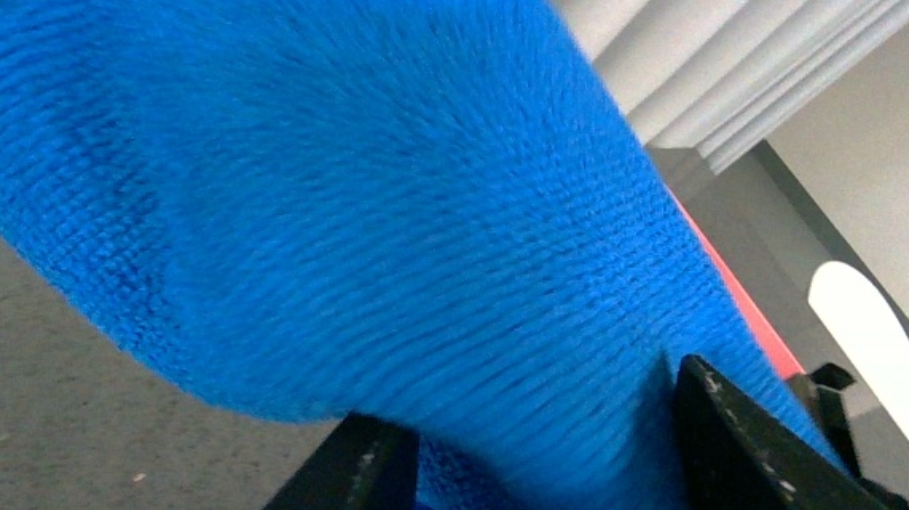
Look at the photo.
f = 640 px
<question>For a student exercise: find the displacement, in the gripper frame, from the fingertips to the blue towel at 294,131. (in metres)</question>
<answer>Left: 0.035 meters, then up: 0.039 meters, then forward: 0.005 meters</answer>
